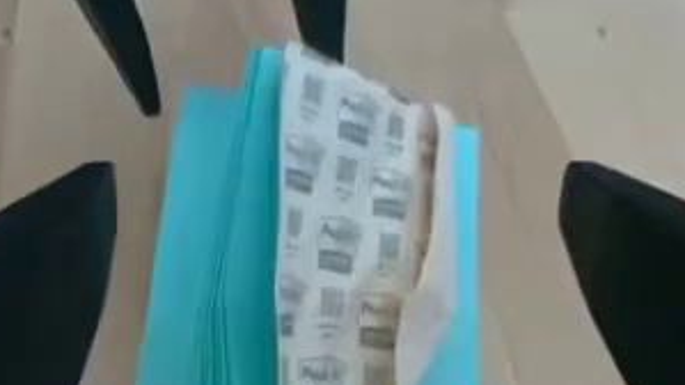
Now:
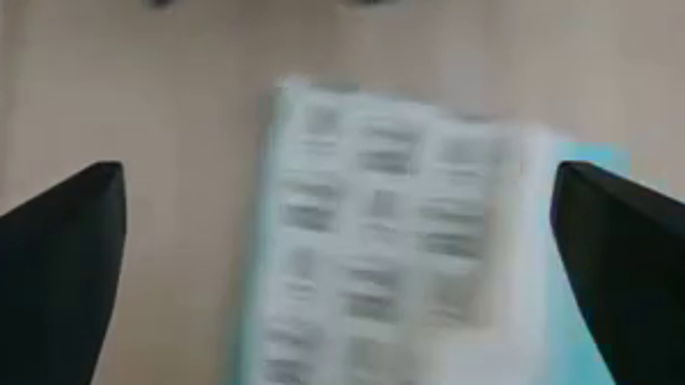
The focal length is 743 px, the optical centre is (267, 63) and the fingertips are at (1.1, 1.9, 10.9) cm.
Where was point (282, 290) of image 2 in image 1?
[283, 247]
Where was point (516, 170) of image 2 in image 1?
[433, 144]
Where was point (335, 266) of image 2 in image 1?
[316, 227]
